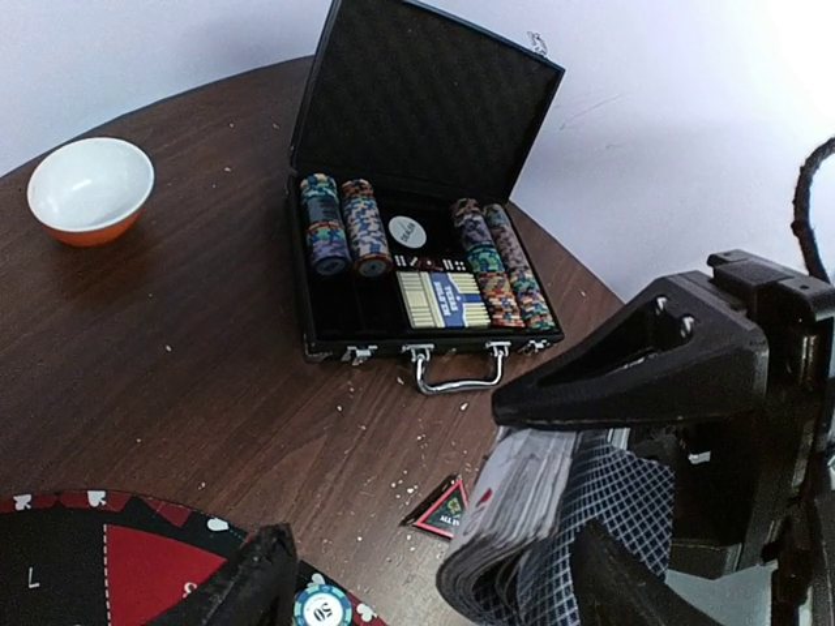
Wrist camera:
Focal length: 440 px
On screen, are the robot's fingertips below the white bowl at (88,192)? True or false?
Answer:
True.
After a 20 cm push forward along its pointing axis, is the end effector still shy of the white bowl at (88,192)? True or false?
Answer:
True
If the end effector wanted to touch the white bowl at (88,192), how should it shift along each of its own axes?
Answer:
Move 32.1 cm to the left, 6.9 cm up and 26.3 cm forward.
